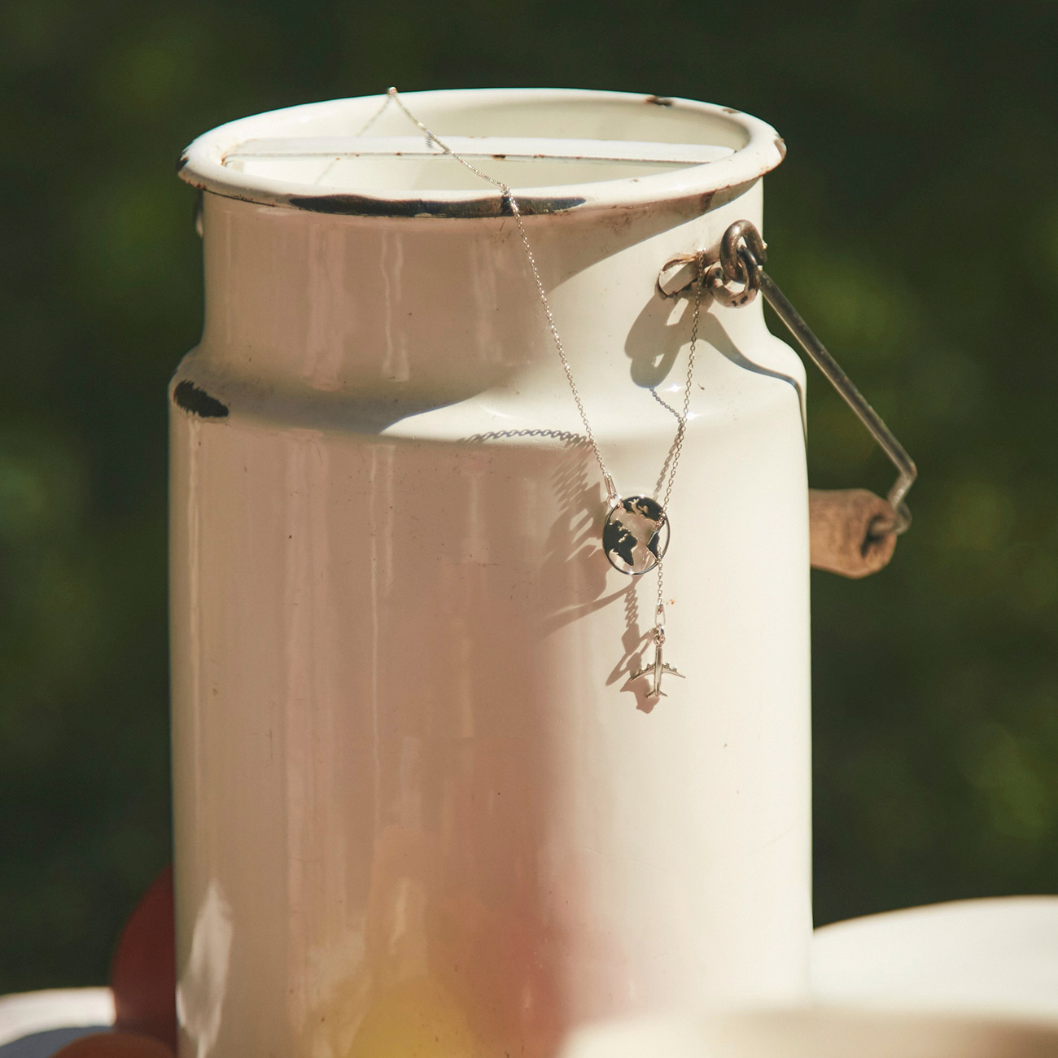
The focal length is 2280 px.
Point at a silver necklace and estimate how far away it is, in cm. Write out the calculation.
Position in the image: (623, 515)
Opposite edges: (395, 88), (678, 672)
Span in pixels = √((678 - 395)² + (672 - 88)²) = 649 px
Actual span ≈ 12.1 cm
Depth = focal length × actual span / span in pixels = 2280 × 12.1 / 649 = 42.5 cm
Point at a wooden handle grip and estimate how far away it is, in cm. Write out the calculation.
Position in the image: (850, 531)
Opposite edges: (818, 489), (877, 570)
Span in pixels = √((877 - 818)² + (570 - 489)²) = 100 px
Actual span ≈ 2.4 cm
Depth = focal length × actual span / span in pixels = 2280 × 2.4 / 100 = 54.7 cm
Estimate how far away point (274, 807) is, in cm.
44.7
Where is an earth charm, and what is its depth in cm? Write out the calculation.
Position in the image: (636, 535)
Opposite edges: (627, 574), (644, 496)
Span in pixels = √((644 - 627)² + (574 - 496)²) = 80 px
Actual span ≈ 1.5 cm
Depth = focal length × actual span / span in pixels = 2280 × 1.5 / 80 = 42.8 cm
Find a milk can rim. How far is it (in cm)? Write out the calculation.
Position in the image: (483, 202)
Opposite edges: (178, 168), (783, 155)
Span in pixels = √((783 - 178)² + (168 - 155)²) = 605 px
Actual span ≈ 11.2 cm
Depth = focal length × actual span / span in pixels = 2280 × 11.2 / 605 = 42.2 cm
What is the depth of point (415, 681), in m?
0.431
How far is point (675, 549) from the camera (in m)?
0.434
